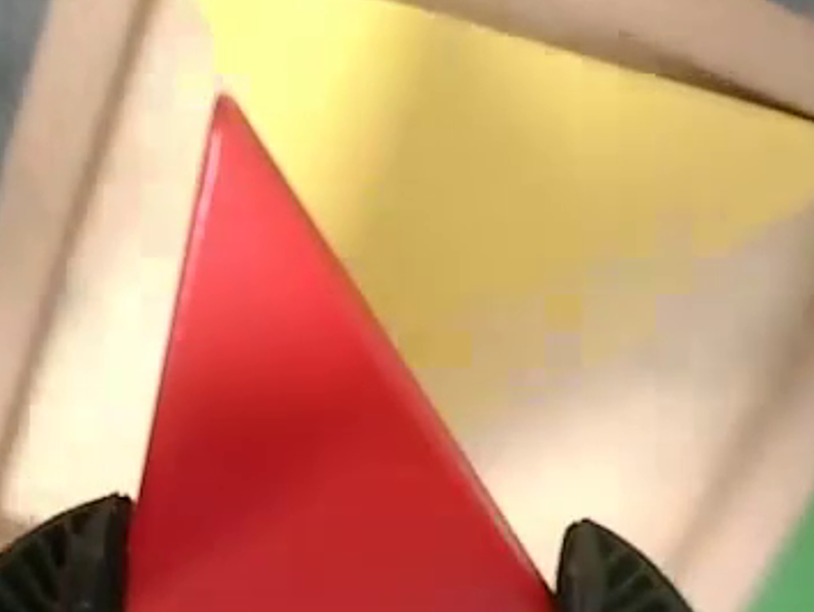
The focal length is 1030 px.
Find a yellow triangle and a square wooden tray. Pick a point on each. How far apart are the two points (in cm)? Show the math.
Yellow triangle: at (488, 173), depth ~ 13.8 cm
Square wooden tray: at (697, 442), depth ~ 15.3 cm
Difference in the image plane ~ 5.0 cm
Depth difference = 15.3 - 13.8 = 1.5 cm
Straight-line distance = sqrt(difference in the image plane**2 + depth difference**2) = sqrt(5.0**2 + 1.5**2) = 5.2 cm
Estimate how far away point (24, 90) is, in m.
0.144
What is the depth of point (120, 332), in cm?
15.1
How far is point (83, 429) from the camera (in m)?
0.158
